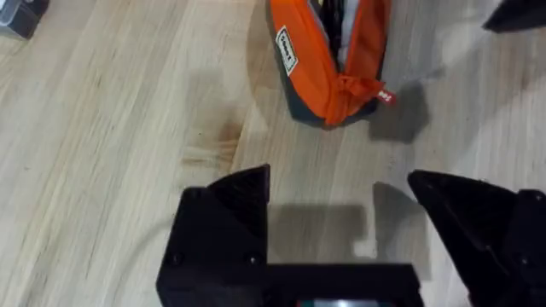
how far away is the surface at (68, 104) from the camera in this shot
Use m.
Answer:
About 0.297 meters.
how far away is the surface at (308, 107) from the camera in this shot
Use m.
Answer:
About 0.278 meters.
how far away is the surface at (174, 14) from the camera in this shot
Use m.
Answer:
About 0.320 meters.
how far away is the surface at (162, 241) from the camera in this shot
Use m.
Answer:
About 0.266 meters.
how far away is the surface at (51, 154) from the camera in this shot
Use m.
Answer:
About 0.285 meters.
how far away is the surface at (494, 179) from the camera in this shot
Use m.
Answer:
About 0.279 meters.
